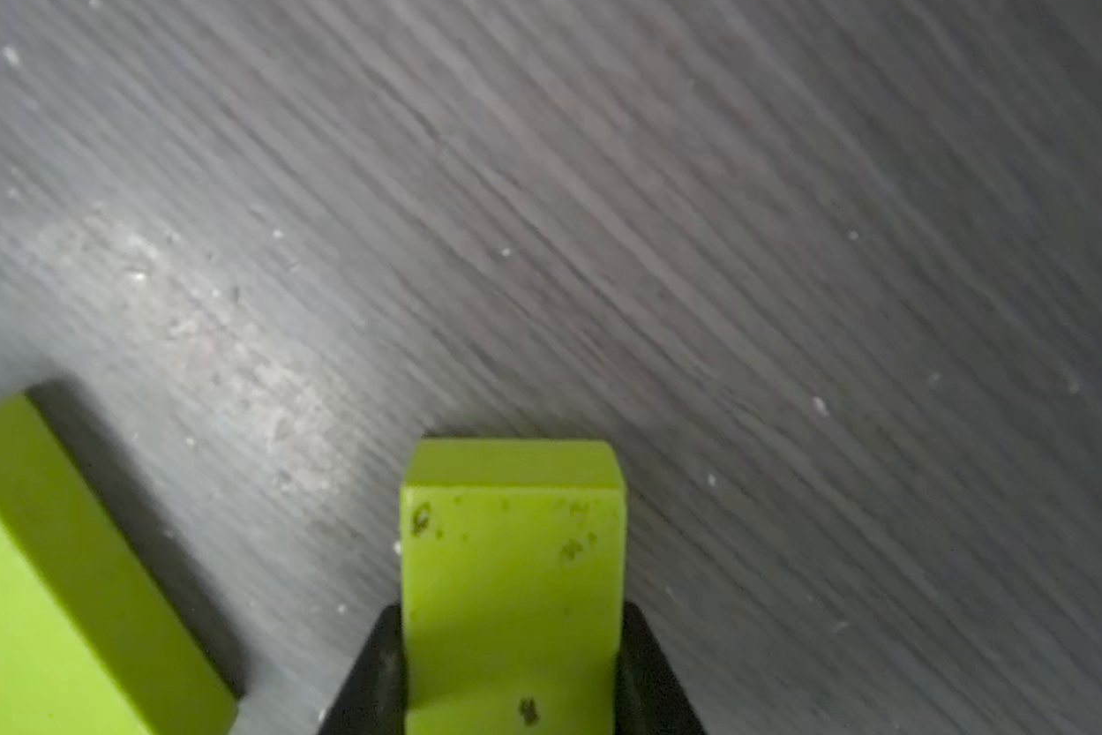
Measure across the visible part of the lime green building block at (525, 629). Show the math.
True size ≈ 2.9 cm
Endpoints: (401, 629), (621, 629)
Size in the image = 621 − 401 = 220 px
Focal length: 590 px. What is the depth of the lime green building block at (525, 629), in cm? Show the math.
Depth = focal length × true size ÷ size in the image = 590 × 2.9 ÷ 220 = 7.8 cm
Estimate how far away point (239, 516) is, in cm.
8.9
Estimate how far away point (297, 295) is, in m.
0.08
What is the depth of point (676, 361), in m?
0.08
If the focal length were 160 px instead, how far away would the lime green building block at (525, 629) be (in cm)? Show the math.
Depth = focal length × true size ÷ size in the image = 160 × 2.9 ÷ 220 = 2.1 cm
